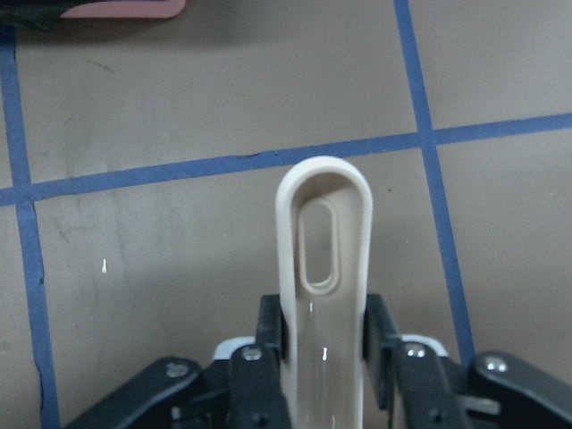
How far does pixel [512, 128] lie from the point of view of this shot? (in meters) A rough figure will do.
0.26 m or so.
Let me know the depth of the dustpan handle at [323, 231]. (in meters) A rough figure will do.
It's about 0.25 m away.
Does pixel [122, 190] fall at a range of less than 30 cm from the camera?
Yes
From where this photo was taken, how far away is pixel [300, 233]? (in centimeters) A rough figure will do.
16 cm from the camera.
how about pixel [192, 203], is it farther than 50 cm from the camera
No
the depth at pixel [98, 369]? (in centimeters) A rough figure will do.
I'd say 23 cm.
